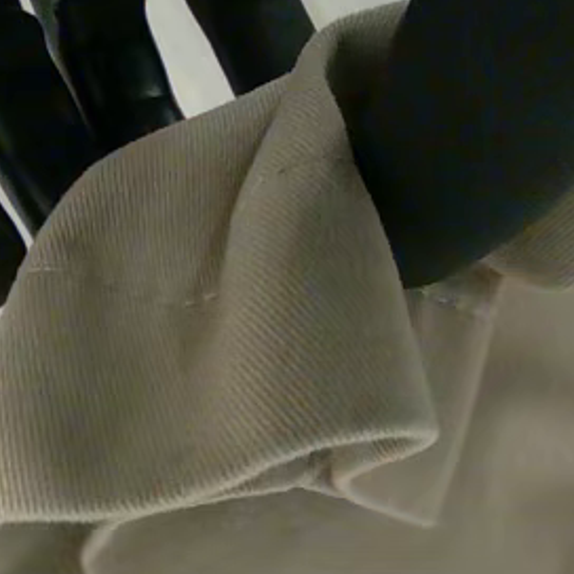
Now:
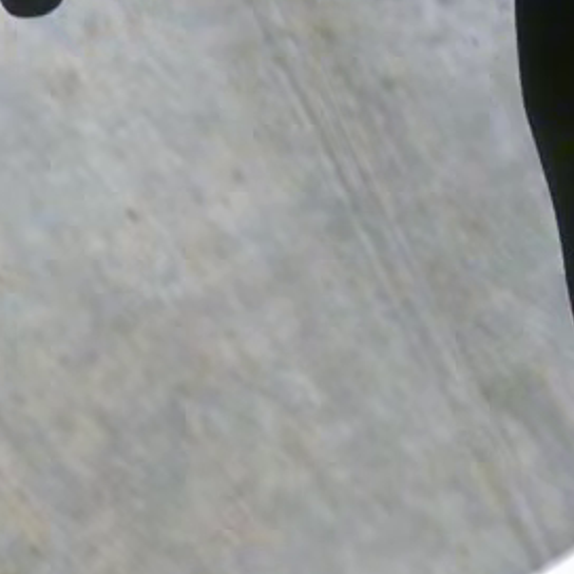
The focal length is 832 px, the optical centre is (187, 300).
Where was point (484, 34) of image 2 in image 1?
out of view
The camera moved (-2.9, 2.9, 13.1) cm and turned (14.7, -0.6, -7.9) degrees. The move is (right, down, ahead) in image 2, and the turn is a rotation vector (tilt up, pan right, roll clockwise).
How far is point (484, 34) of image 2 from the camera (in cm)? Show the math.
Same point in image 1: out of view, so can't triangulate
Estimated depth ≈ 53.1 cm
